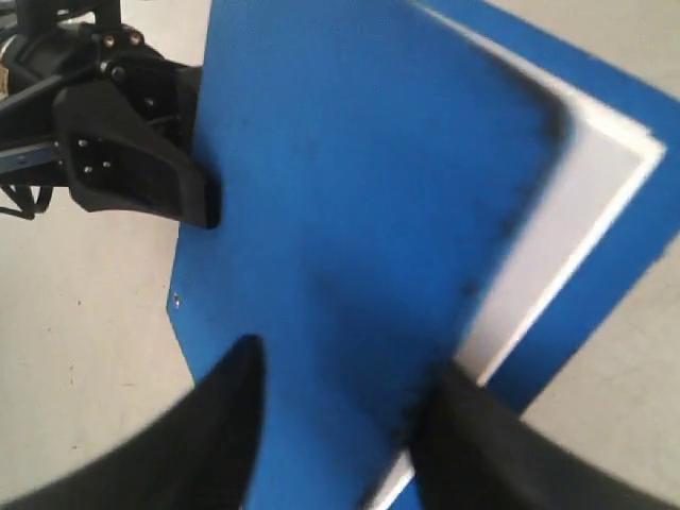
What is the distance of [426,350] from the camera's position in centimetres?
9.8

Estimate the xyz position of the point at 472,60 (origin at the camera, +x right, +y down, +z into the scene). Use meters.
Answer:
(0.022, -0.028, 0.087)

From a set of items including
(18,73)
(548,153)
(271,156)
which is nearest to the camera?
(548,153)

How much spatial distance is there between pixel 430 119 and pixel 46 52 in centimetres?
21.1

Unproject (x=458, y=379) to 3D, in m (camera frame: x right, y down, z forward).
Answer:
(0.022, 0.027, 0.095)

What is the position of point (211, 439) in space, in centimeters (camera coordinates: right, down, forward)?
(-1.8, 3.0, 7.7)

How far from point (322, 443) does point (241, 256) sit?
0.207ft

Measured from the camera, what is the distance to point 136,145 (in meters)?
0.188

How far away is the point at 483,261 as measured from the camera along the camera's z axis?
3.40 inches

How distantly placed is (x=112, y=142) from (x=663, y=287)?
0.604 feet

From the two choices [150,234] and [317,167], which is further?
[150,234]

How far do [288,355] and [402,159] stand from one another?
6.6 centimetres

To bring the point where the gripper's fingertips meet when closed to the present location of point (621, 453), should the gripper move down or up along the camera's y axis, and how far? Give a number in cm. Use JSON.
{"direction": "down", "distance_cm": 2.6}

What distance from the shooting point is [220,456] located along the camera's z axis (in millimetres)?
81

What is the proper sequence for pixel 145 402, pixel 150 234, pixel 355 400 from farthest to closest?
pixel 150 234
pixel 145 402
pixel 355 400

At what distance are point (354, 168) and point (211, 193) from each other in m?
0.083

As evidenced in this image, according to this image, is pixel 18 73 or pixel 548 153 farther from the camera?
pixel 18 73

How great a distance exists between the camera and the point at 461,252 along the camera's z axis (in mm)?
90

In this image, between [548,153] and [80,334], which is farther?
[80,334]

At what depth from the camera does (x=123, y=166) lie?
0.198 metres

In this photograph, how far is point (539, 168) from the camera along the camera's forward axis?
7.8 centimetres

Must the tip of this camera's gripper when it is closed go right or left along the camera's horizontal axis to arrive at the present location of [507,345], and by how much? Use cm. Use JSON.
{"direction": "right", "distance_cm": 3.2}

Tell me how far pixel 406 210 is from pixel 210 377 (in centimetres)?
4.7

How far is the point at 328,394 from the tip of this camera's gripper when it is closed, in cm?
0.8

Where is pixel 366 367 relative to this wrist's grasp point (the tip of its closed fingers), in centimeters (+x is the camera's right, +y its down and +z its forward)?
(0.6, -0.3, -0.8)

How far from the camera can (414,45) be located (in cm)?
9.7

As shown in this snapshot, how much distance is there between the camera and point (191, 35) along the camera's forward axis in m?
0.433
